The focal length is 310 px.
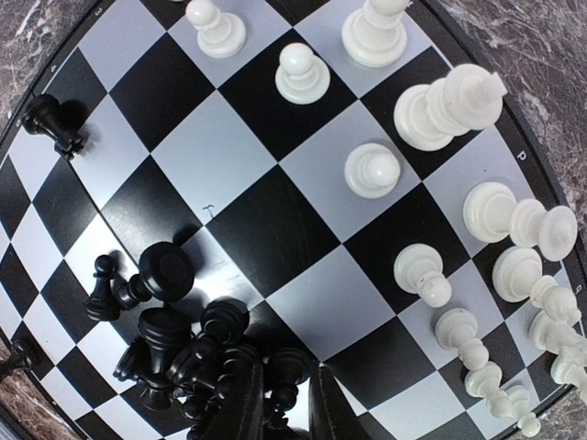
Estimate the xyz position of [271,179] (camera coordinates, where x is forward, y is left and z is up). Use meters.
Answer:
(0.095, 0.004, 0.013)

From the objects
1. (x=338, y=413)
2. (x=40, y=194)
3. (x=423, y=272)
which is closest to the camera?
(x=338, y=413)

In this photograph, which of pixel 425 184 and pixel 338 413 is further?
pixel 425 184

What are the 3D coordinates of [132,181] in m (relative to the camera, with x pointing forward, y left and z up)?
(0.102, 0.054, 0.014)

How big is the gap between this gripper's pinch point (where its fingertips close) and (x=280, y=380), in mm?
2

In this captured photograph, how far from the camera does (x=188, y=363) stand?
0.09 m

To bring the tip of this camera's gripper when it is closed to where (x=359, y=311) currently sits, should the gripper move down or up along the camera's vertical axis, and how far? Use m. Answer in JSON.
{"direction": "up", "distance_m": 0.022}

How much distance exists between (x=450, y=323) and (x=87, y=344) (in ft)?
0.50

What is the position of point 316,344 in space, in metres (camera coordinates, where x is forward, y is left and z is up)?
(0.103, -0.011, -0.043)

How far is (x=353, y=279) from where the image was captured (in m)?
0.10

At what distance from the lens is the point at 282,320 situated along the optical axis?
103 mm

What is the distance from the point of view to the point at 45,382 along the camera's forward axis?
13.2cm

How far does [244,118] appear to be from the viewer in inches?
3.68

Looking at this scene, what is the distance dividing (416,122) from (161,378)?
0.380 feet

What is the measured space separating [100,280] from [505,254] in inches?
5.67

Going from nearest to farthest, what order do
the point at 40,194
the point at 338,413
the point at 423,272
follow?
the point at 338,413, the point at 423,272, the point at 40,194

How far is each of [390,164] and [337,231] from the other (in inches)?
1.29

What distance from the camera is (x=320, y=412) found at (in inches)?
2.58

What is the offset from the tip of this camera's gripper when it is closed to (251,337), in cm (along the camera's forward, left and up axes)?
(1.2, 1.2, 1.0)

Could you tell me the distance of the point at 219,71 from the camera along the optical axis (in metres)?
0.09

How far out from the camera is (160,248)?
9.4 centimetres

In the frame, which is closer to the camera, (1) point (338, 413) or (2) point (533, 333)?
(1) point (338, 413)

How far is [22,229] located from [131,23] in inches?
4.20

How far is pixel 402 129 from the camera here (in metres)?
0.08

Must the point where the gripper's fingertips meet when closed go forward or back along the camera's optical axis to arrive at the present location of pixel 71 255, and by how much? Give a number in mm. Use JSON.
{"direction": "forward", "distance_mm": 18}

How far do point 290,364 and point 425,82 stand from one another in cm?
10.1
